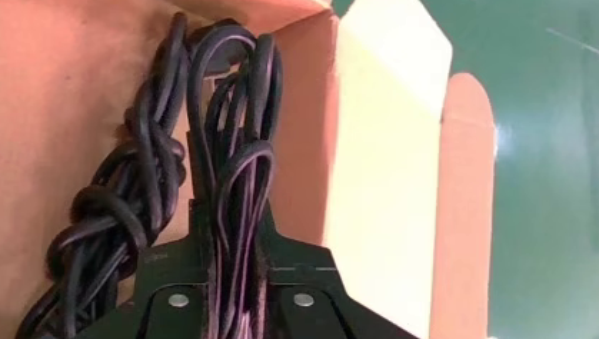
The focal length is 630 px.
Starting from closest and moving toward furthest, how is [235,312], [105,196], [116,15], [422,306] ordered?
[235,312], [105,196], [116,15], [422,306]

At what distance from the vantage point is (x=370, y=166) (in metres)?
0.402

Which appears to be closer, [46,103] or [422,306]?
[46,103]

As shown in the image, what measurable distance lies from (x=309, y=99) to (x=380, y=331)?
0.725 ft

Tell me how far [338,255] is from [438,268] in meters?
0.104

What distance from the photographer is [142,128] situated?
260 mm

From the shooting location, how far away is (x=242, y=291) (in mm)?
138

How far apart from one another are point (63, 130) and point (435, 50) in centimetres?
26.4

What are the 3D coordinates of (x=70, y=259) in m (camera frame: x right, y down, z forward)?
(-0.092, 0.036, 0.238)

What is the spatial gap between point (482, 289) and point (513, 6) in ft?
0.815

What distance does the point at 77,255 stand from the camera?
238mm

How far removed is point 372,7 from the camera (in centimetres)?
35.2

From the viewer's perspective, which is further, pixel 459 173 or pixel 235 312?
pixel 459 173

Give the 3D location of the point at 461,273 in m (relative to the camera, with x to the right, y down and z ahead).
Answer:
(0.111, 0.074, 0.459)

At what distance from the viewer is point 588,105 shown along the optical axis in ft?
2.129

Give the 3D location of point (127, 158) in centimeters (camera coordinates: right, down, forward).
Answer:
(-7.4, -0.5, 26.3)

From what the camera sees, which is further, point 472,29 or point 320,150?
point 472,29

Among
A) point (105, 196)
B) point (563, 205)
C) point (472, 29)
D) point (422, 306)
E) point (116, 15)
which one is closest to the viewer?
point (105, 196)

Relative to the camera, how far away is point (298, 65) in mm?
328

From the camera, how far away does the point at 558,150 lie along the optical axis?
23.53 inches

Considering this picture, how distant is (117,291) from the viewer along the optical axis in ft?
0.850

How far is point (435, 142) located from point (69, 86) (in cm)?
27.4

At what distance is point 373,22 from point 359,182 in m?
0.095
